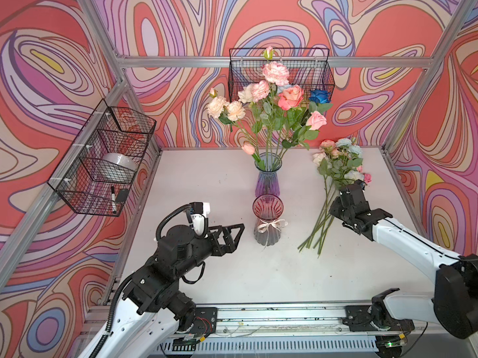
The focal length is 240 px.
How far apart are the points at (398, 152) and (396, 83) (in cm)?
34.8
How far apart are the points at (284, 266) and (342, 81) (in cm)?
78.0
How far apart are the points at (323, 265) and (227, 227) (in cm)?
48.8
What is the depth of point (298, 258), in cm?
87.8
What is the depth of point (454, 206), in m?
0.84
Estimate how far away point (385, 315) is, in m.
0.66
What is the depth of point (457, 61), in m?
0.84
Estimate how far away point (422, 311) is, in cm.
52.7
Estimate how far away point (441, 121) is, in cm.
89.7
